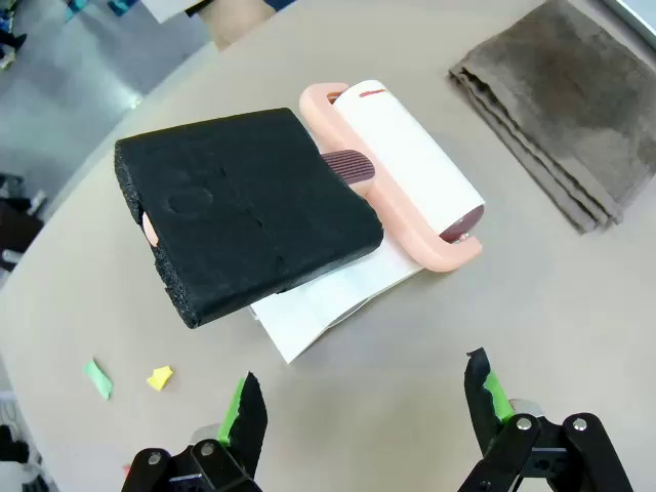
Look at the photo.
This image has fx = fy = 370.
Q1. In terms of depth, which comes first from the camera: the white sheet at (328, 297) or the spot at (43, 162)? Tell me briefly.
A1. The white sheet at (328, 297).

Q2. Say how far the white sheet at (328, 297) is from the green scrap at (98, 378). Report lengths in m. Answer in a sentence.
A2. The distance is about 0.247 m.

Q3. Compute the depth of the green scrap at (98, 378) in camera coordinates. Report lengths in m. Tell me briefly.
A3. Estimated at 0.267 m.

